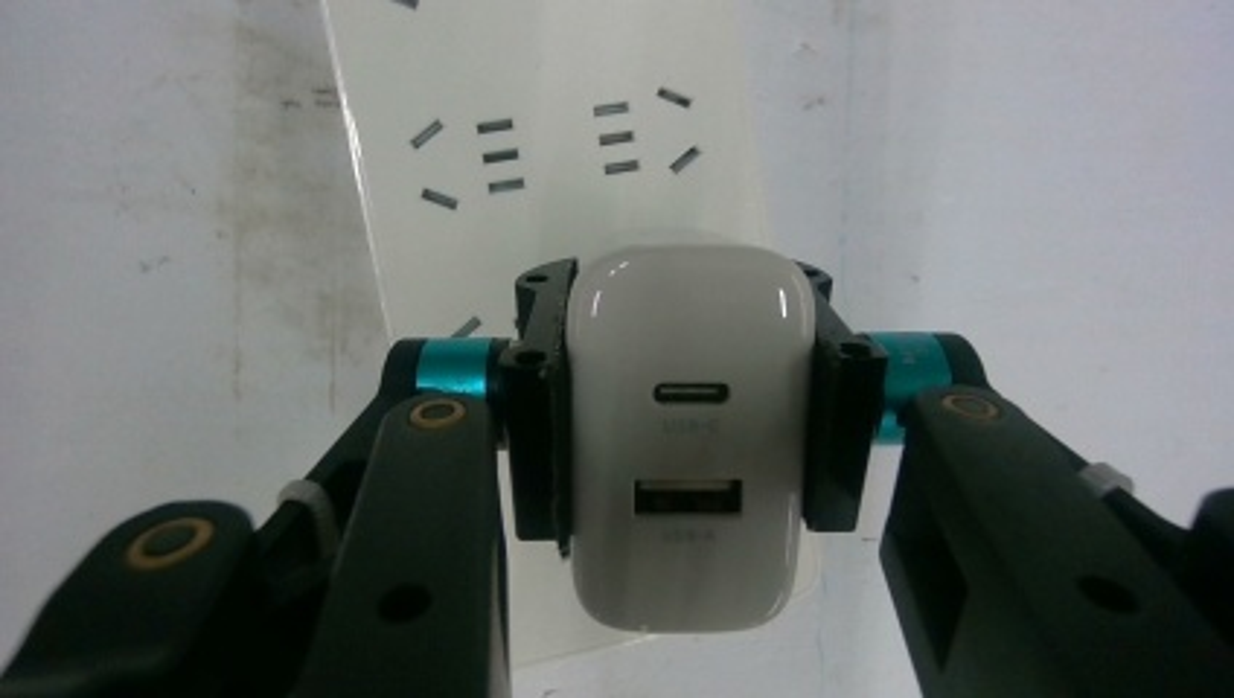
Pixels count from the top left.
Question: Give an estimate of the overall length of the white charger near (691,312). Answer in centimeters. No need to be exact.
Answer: Maybe 6cm.

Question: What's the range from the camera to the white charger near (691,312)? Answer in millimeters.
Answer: Close to 90mm.

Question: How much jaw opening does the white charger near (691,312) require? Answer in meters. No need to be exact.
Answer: Around 0.03m across.

